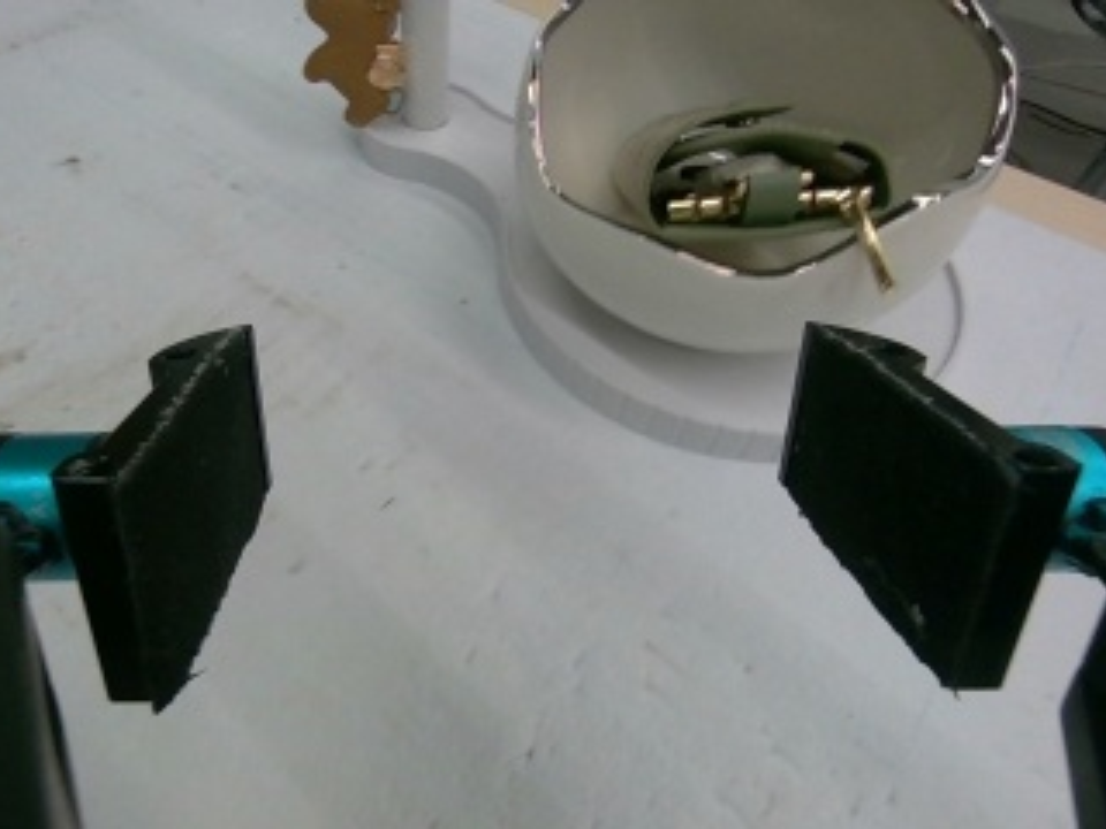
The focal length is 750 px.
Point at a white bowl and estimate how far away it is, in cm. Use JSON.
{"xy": [886, 67], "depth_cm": 21.5}
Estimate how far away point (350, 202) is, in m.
0.309
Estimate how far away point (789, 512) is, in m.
0.228
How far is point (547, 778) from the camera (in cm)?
17.9
